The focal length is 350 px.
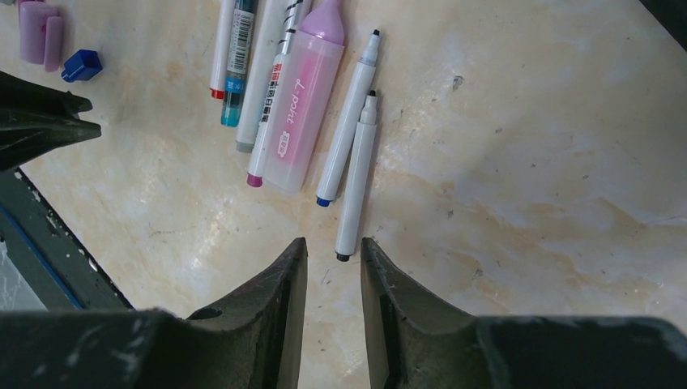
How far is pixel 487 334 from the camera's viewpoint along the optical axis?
0.034 metres

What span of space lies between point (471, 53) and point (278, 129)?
0.305 feet

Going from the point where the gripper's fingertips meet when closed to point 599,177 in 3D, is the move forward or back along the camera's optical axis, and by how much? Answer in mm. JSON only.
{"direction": "back", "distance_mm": 20}

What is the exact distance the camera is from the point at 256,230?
0.215m

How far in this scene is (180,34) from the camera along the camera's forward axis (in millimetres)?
204

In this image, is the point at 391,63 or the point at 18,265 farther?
the point at 18,265

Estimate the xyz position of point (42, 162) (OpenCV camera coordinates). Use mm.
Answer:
(-275, -31, 316)

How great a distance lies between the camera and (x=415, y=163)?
0.523 ft

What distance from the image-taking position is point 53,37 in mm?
248

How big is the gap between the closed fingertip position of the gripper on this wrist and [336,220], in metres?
0.039

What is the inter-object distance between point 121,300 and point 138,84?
0.194 m

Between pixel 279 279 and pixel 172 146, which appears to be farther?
pixel 172 146

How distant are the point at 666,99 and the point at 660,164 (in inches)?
0.86

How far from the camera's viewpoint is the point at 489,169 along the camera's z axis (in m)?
0.146

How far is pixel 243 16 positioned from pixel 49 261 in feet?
1.142

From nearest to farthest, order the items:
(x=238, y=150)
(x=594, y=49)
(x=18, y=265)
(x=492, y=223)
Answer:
1. (x=594, y=49)
2. (x=492, y=223)
3. (x=238, y=150)
4. (x=18, y=265)

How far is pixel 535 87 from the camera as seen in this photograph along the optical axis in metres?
0.131

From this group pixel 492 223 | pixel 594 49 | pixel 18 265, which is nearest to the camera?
pixel 594 49

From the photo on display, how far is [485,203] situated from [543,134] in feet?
0.115

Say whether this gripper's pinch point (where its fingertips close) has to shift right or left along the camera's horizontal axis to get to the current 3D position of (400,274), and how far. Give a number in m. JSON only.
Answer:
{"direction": "right", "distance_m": 0.021}

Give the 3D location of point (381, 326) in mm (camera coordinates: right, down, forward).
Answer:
(9, 30, 82)

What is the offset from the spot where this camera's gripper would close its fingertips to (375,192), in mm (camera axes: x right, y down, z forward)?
(20, -23, 24)

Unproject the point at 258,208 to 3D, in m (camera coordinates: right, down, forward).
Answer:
(-0.051, 0.007, 0.210)

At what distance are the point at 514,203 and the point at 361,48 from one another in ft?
0.311

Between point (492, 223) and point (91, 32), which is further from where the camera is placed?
point (91, 32)

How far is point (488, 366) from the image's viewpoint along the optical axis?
33 millimetres

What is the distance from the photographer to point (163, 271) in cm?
27.1
